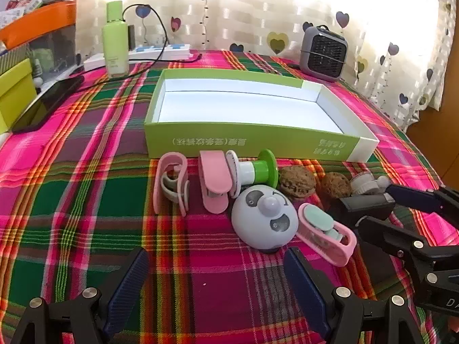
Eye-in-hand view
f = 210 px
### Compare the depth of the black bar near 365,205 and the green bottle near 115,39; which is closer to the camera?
The black bar.

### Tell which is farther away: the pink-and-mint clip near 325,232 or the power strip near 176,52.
The power strip.

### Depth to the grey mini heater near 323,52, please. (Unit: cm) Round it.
35 cm.

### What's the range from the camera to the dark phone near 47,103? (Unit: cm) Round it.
23 cm.

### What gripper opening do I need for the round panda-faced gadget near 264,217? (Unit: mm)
44 mm.

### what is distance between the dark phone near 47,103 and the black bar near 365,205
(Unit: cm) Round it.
42 cm.

